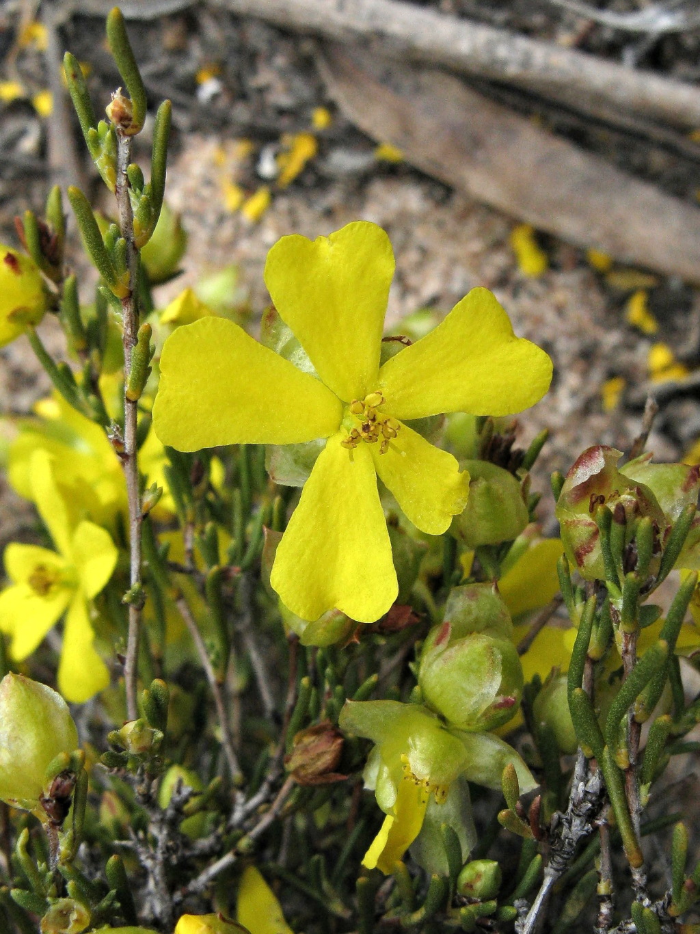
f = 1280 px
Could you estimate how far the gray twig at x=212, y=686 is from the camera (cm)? 10.3
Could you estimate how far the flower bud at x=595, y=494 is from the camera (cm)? 8.1
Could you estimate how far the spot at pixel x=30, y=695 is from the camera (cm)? 8.2
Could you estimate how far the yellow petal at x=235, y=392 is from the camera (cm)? 8.1
